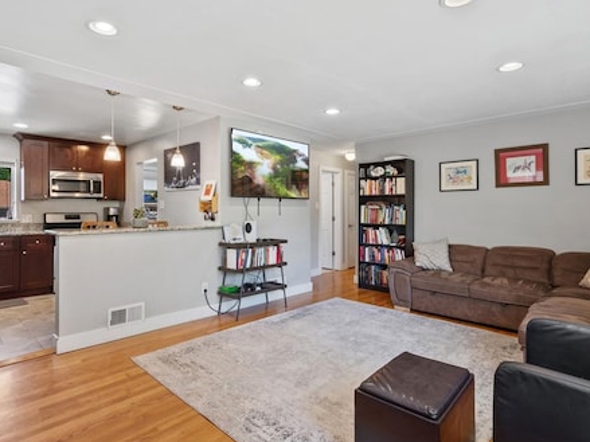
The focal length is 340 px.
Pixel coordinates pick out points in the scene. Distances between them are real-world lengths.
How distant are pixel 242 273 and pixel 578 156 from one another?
4127mm

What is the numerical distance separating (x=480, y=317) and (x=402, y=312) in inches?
33.4

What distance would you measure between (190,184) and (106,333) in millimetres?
2071

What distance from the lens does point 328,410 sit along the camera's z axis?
2.23 meters

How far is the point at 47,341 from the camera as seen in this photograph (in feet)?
10.6

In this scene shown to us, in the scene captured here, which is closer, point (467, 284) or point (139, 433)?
point (139, 433)

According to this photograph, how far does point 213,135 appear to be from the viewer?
166 inches

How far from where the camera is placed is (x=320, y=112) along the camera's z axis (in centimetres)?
404

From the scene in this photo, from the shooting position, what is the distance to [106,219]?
5.95m

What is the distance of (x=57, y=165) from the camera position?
523 centimetres

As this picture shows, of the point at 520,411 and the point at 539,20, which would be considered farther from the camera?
the point at 539,20

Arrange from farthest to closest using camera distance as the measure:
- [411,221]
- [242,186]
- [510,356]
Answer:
[411,221] > [242,186] > [510,356]

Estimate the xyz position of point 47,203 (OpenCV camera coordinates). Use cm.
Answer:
(-402, -29, 538)

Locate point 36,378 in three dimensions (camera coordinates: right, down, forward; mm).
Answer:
(-1964, 1186, 2569)

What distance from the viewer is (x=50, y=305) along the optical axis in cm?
444

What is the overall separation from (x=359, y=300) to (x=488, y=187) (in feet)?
7.53

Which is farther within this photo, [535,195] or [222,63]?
[535,195]

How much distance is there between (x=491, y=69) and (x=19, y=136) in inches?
241

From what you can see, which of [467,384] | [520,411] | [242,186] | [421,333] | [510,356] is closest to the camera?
[520,411]

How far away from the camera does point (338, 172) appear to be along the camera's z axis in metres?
7.17

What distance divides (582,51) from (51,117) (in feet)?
17.8

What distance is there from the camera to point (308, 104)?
12.2 feet

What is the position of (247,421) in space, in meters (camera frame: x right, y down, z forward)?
(-0.29, 1.21, 2.11)
